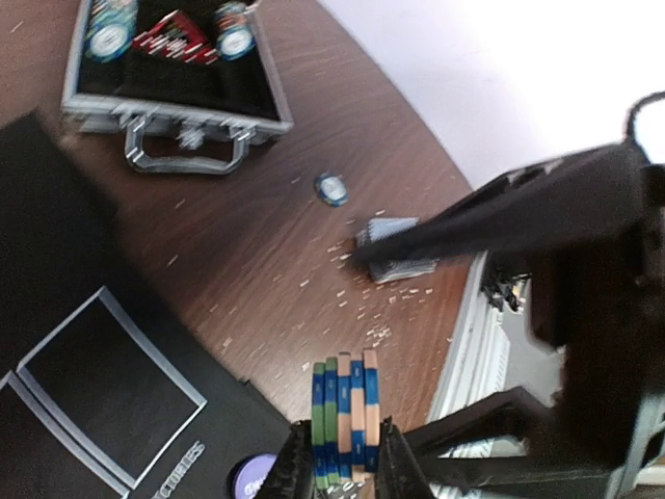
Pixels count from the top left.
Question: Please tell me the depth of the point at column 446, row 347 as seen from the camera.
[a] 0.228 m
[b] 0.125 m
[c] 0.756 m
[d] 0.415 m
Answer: [d] 0.415 m

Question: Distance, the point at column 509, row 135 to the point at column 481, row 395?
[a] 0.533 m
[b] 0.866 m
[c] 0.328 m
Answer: [a] 0.533 m

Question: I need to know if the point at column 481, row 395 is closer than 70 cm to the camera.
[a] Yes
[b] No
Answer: [a] Yes

